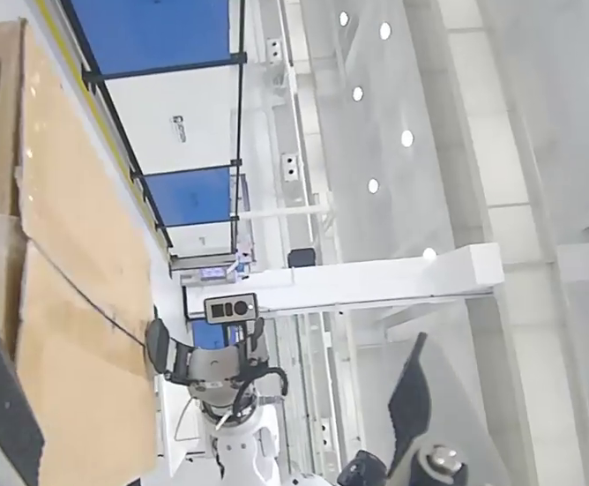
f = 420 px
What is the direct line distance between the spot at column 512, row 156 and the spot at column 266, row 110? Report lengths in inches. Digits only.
134.0
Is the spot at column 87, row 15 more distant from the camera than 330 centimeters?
No.
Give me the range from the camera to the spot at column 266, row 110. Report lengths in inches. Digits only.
274.1
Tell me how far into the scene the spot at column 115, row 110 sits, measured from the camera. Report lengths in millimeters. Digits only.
3266
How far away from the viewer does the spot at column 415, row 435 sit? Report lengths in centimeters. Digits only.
9.9
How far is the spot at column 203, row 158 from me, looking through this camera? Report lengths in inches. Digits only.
161.5
